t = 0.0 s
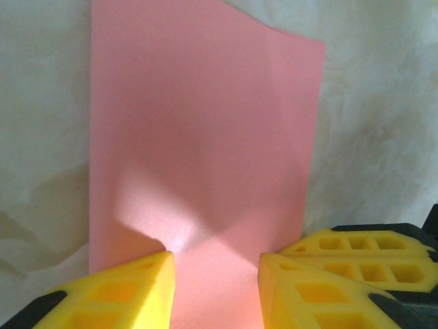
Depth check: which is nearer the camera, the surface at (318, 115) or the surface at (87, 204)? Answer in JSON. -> {"estimate": "surface at (87, 204)"}
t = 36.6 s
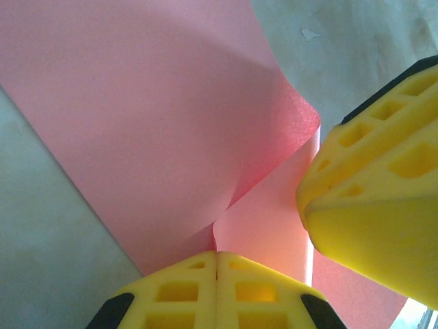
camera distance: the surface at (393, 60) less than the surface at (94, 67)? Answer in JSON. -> {"estimate": false}
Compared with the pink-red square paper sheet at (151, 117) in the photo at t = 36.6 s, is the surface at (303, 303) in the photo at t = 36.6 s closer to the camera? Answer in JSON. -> {"estimate": true}
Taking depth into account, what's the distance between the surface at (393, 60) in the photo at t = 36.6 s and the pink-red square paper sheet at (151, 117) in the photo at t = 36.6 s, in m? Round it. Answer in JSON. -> {"estimate_m": 0.20}
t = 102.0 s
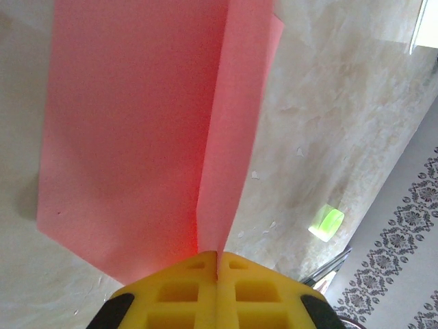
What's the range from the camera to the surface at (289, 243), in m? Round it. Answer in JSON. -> {"estimate_m": 0.30}
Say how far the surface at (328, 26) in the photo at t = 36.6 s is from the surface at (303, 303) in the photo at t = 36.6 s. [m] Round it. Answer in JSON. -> {"estimate_m": 0.15}
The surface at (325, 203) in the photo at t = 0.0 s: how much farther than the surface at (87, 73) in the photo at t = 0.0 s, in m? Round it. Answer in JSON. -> {"estimate_m": 0.07}
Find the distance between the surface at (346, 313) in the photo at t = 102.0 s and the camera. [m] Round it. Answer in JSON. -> {"estimate_m": 0.66}
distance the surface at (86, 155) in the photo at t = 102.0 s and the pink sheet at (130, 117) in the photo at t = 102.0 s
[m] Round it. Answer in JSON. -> {"estimate_m": 0.02}
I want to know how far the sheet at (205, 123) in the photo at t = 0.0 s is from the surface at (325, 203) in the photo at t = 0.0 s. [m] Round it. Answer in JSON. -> {"estimate_m": 0.08}
